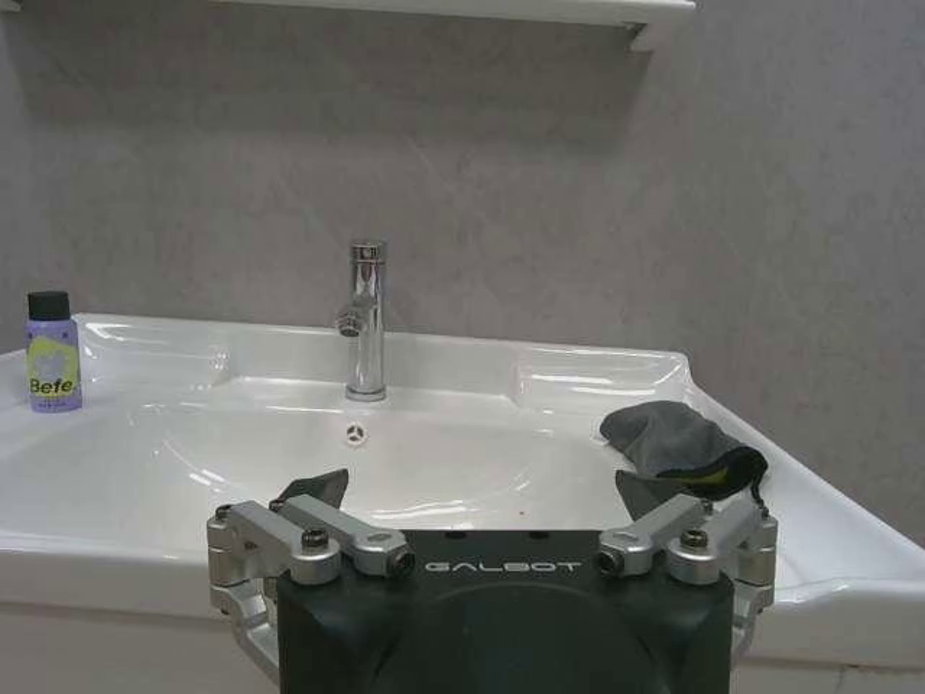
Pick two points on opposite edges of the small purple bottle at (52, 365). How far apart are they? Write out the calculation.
Actual size ≈ 12.5 cm
Edges: (48, 291), (56, 412)
Apparent size = √((56 - 48)² + (412 - 291)²) = 121 px
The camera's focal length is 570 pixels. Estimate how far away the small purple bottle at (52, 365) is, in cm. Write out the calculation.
Distance from the camera = focal length · actual size / apparent size = 570 · 12.5 / 121 = 58.9 cm
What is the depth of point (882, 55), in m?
0.666
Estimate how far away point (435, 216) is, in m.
0.717
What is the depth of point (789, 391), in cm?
75.5
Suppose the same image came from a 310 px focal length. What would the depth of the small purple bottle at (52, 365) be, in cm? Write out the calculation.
Distance from the camera = focal length · actual size / apparent size = 310 · 12.5 / 121 = 32.0 cm
